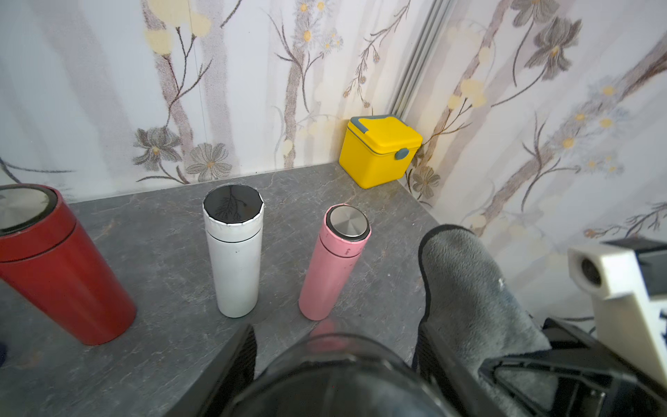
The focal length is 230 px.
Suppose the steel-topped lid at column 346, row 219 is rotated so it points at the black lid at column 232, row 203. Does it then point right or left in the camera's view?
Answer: Left.
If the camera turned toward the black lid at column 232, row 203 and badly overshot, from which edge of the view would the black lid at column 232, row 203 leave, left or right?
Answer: Right.
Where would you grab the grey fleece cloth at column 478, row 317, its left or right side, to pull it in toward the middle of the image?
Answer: Left.
